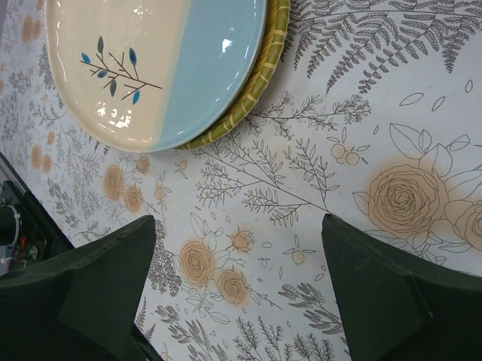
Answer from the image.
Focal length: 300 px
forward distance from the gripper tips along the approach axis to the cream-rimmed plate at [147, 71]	13.6 cm
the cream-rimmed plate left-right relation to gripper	Left
